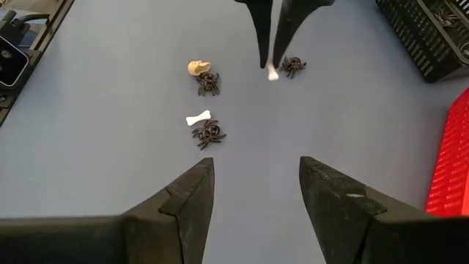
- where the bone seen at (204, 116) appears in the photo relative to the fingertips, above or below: Above.
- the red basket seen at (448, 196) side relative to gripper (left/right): Right.
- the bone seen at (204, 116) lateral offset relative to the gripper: 0.041 meters left.
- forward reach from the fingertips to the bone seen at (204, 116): 0.138 meters.
